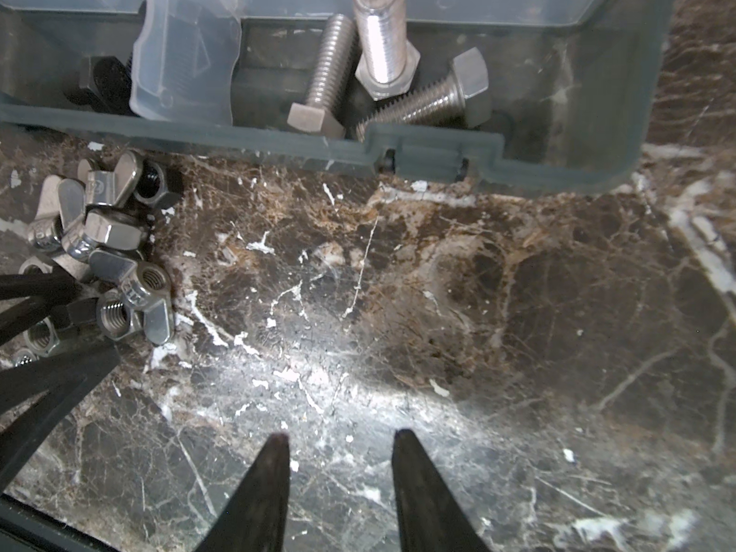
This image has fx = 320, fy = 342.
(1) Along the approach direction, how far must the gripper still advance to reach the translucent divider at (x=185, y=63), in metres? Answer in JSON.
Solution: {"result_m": 0.078}
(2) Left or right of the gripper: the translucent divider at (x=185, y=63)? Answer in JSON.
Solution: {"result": "left"}
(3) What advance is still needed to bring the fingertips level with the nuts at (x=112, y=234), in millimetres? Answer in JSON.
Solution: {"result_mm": 82}
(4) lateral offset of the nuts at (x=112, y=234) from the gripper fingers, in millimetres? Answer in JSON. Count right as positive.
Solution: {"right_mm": -108}
